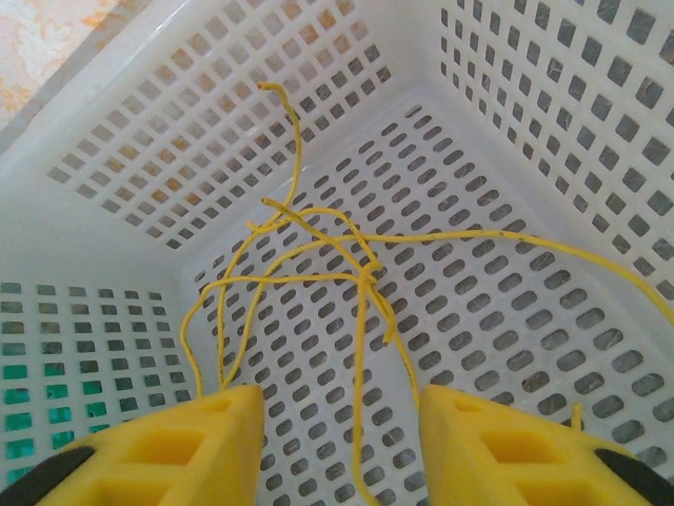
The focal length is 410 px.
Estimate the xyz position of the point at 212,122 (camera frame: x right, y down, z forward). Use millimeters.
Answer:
(-65, -64, 206)

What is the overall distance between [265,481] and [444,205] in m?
0.158

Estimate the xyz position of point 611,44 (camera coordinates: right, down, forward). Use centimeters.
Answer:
(7.4, -5.6, 11.2)

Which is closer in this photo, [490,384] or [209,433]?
[209,433]

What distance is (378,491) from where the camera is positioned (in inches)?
6.84

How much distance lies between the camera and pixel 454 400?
0.082 m

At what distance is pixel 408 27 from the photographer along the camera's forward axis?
0.197 m

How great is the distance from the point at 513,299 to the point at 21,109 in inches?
9.62

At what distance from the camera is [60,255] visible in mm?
201

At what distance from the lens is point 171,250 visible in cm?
24.7

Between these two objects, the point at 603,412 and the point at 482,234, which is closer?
the point at 603,412

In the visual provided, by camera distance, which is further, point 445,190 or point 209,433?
point 445,190

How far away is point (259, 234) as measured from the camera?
0.237 m

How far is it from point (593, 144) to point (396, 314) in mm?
104

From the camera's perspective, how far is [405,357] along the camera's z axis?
0.182 metres

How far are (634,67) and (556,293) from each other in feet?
0.292

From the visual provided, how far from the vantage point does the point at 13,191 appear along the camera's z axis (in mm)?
190
